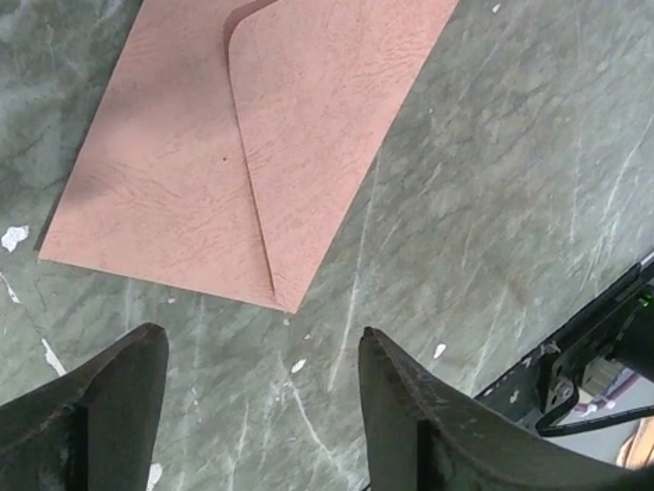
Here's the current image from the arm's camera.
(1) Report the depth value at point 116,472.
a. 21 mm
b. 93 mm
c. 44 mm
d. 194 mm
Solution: b
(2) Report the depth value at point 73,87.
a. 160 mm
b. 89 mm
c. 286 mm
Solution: a
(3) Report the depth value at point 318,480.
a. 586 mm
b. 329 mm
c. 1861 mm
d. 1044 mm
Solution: b
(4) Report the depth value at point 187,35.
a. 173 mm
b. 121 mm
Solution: a
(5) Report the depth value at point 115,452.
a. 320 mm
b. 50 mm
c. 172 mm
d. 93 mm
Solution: d
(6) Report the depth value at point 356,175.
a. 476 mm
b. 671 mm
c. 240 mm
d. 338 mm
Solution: c
